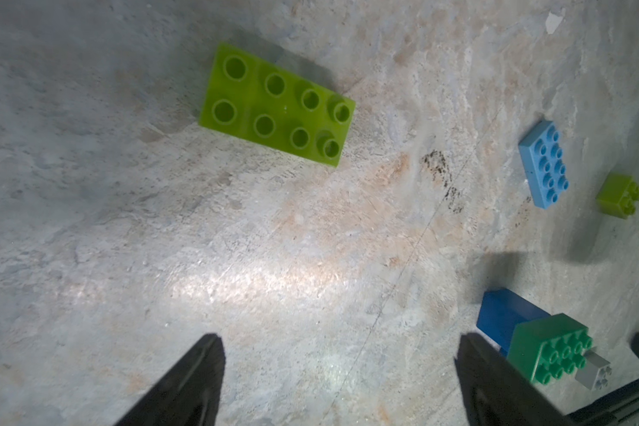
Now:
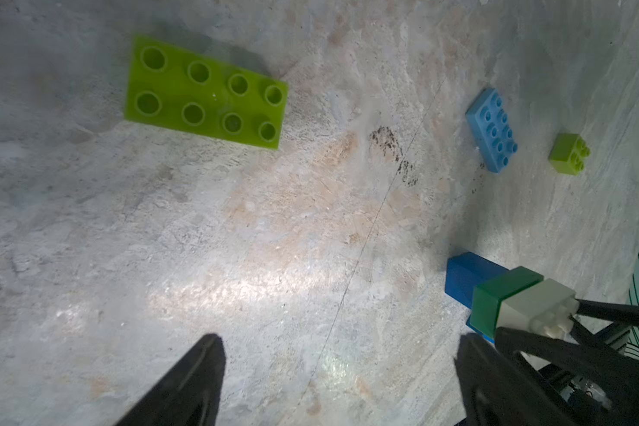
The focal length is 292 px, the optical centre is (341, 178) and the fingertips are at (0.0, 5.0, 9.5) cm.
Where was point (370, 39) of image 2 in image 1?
[434, 61]
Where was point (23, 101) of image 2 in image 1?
[104, 97]
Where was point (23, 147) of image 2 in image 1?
[98, 141]
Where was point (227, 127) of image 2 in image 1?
[294, 141]
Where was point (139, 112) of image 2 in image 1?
[215, 120]
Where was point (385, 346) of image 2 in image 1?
[410, 375]
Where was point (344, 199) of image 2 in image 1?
[389, 221]
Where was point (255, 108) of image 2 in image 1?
[322, 125]
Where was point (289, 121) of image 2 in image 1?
[347, 138]
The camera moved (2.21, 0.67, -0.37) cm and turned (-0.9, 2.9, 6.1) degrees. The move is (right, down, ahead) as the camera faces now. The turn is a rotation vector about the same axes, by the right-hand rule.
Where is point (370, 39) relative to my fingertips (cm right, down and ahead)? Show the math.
Same point in image 1: (434, 61)
Lens distortion: small
Without the rotation = (434, 61) rotated by (0.9, -2.9, -6.1) degrees = (406, 49)
Shift in x = 406 - 370 = 36 px
Pixels from centre = 406 - 341 = 65 px
Depth = (focal length * move right - pixels from centre * move ahead) / shift = (292 * 2.21 - 65 * (-0.37)) / 36 = (645.32 - (-24.05)) / 36 = 669.37 / 36 = 18.6 cm
Right of the camera ~ 1.9 cm
Down from the camera ~ -8.4 cm
Offset = (right, down, depth) - fingertips = (1.9, -8.4, 18.6) - (0.0, 5.0, 9.5) = (1.9, -13.4, 9.1) cm
Between the fingers? no
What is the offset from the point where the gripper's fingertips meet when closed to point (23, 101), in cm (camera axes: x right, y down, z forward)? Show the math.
Same point in image 1: (104, 97)
Lens distortion: small
Without the rotation = (104, 97) rotated by (0.9, -2.9, -6.1) degrees = (69, 116)
Shift in x = 69 - 23 = 46 px
Pixels from centre = 69 - 341 = -272 px
Depth = (focal length * move right - pixels from centre * move ahead) / shift = (292 * 2.21 - (-272) * (-0.37)) / 46 = (645.32 - 100.64) / 46 = 544.68 / 46 = 11.8 cm
Right of the camera = (x - centre x) * depth / focal length = (23 - 341) * 11.8 / 292 = -12.9 cm
Down from the camera = (y - centre y) * depth / focal length = (101 - 178) * 11.8 / 292 = -3.1 cm
Offset = (right, down, depth) - fingertips = (-12.9, -3.1, 11.8) - (0.0, 5.0, 9.5) = (-12.9, -8.1, 2.3) cm
Between the fingers? no
